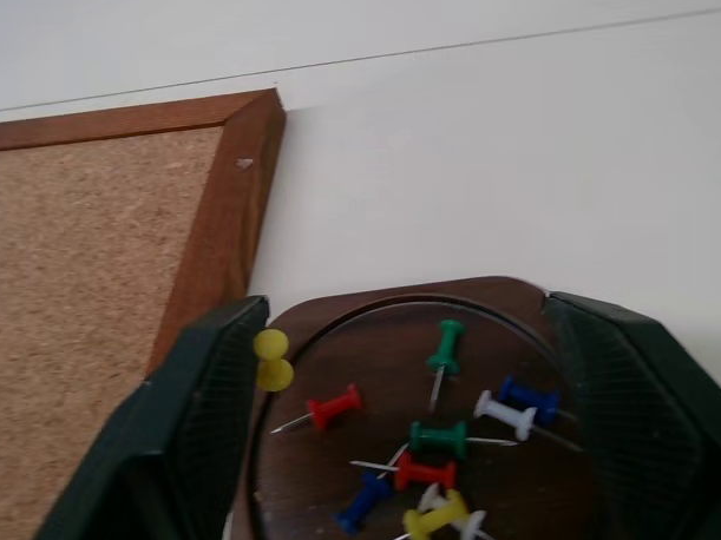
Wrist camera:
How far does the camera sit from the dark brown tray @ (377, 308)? 13.5 cm
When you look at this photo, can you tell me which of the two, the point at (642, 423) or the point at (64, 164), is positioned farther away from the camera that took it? the point at (64, 164)
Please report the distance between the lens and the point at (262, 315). 10.2 cm
